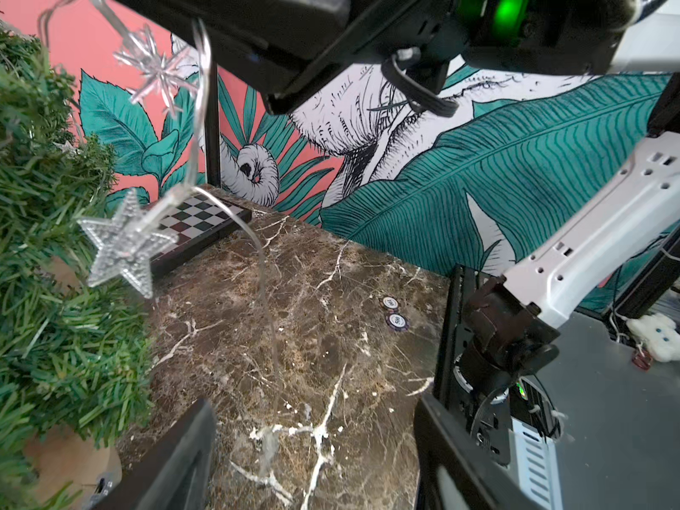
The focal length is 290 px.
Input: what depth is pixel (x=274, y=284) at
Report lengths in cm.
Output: 52.2 centimetres
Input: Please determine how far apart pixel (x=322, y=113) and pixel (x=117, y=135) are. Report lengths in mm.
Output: 459 millimetres
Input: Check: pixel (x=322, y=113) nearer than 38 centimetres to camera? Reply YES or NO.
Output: NO
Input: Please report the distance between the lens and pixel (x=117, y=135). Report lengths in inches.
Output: 22.6 inches
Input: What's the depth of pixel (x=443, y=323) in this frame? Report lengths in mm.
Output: 531 millimetres
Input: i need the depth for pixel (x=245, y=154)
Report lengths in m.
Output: 0.798 metres
